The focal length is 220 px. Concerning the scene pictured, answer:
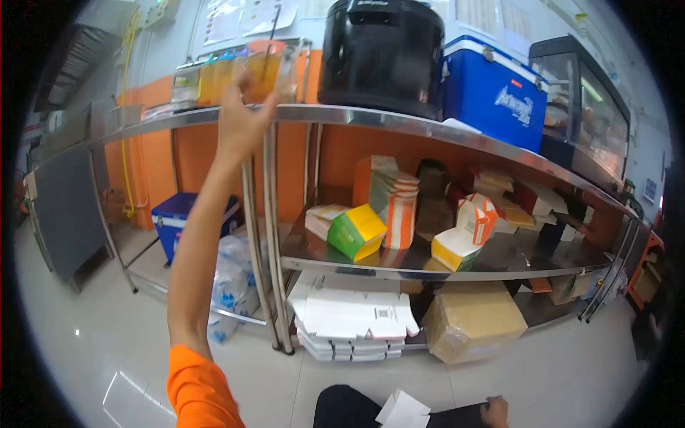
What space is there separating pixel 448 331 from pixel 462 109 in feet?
2.480

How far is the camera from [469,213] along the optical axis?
0.519 metres

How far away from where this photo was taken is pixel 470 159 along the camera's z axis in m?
0.847

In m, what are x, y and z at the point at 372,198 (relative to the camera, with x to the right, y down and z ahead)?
(0.078, -0.054, 0.652)

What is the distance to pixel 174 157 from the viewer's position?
3.660ft

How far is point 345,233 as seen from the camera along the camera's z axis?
0.548 m

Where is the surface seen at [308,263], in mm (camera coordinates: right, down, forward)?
(-97, 120, 538)

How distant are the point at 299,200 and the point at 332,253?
20.50 inches

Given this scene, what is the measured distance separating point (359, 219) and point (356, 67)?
409 mm

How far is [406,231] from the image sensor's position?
0.619 m

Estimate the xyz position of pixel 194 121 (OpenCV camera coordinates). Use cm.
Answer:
(-90.4, -56.1, 97.7)

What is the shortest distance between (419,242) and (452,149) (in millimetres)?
454

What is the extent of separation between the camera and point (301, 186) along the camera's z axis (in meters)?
1.075

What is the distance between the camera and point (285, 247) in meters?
0.651

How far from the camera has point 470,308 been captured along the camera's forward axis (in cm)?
62.6

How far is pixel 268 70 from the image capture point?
0.379 metres

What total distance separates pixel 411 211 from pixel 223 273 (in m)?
0.701
